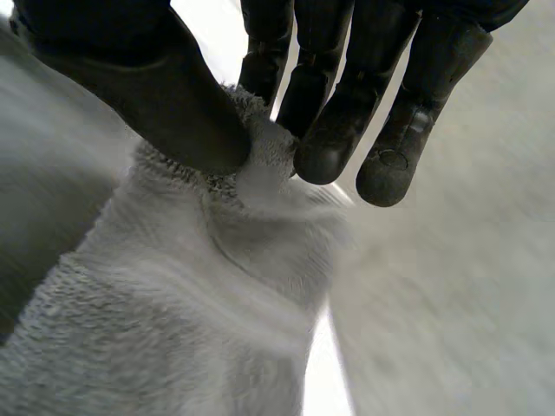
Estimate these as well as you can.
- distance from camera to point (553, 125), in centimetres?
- Its depth is about 51.7 cm.
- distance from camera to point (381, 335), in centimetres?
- Its depth is about 56.7 cm.
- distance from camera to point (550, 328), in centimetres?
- Its depth is about 46.6 cm.
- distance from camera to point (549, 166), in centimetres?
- Its depth is about 50.8 cm.
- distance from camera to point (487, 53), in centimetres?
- Its depth is about 58.8 cm.
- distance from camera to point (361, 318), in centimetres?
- Its depth is about 59.0 cm.
